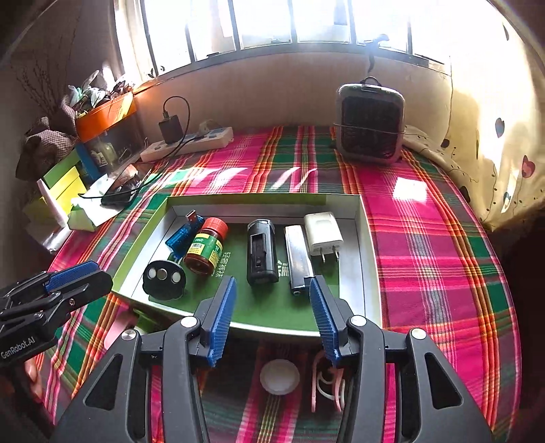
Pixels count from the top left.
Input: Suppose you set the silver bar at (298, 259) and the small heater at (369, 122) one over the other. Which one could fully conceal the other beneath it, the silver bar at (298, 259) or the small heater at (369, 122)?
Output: the small heater
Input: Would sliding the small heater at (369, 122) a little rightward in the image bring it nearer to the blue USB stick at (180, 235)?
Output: no
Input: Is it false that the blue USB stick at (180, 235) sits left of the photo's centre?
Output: no
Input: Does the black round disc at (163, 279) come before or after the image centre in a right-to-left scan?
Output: after
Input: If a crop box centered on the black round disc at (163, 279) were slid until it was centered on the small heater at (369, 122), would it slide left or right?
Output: right
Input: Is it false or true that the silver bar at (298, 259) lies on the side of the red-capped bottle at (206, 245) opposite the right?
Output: false
